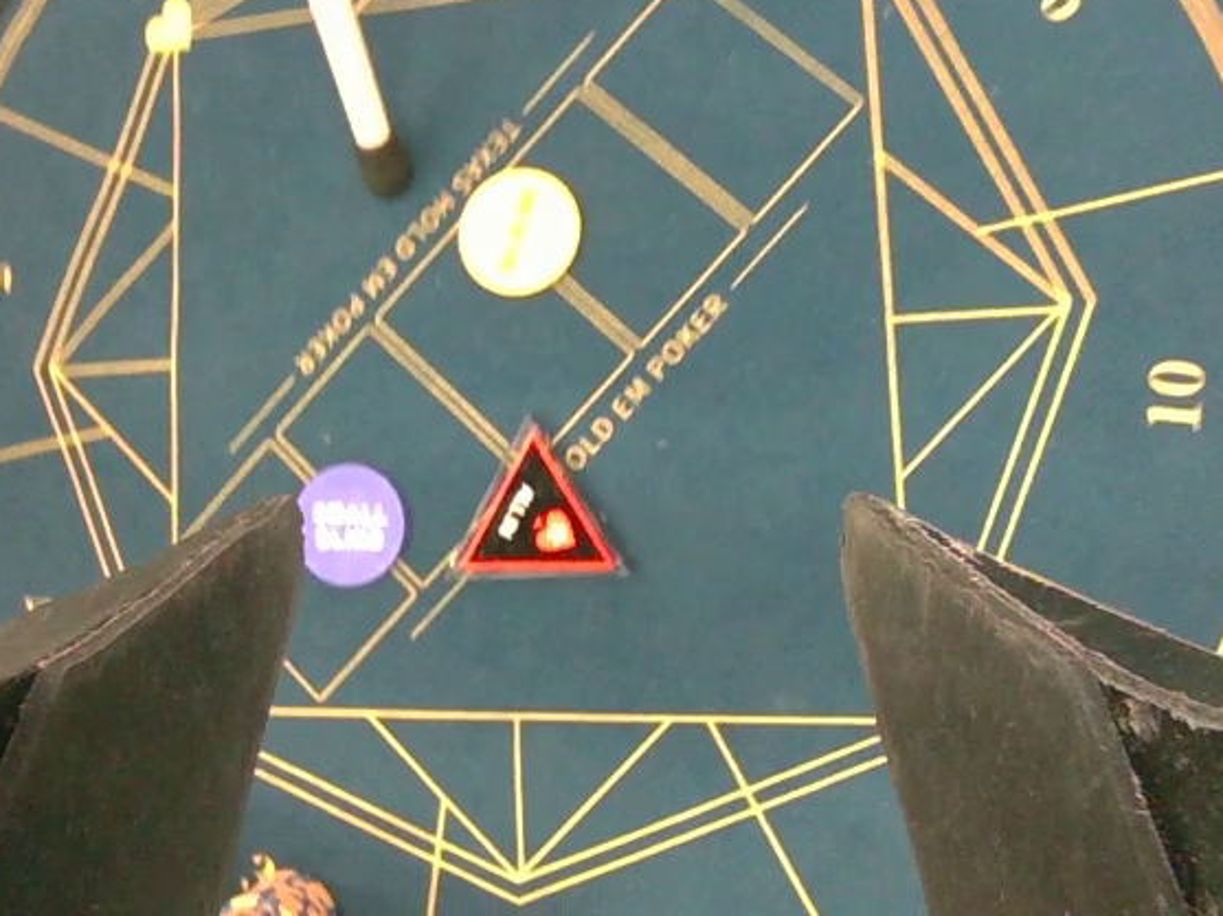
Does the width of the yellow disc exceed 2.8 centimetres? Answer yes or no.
yes

